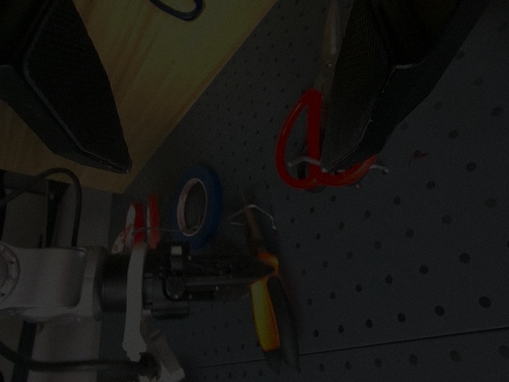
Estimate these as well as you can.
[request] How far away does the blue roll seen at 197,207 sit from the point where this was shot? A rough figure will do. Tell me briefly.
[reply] 42cm.
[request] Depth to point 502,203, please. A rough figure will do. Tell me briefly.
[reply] 17cm from the camera.
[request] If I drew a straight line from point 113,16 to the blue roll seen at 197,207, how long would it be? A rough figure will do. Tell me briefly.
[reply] It comes to 26cm.
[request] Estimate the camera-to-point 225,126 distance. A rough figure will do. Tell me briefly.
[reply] Looks like 42cm.
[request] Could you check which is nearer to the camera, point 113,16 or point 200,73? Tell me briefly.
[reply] Point 113,16 is closest.
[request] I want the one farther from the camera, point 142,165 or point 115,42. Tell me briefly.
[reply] Point 142,165.
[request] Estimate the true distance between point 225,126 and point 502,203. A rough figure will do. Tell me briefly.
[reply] 32cm
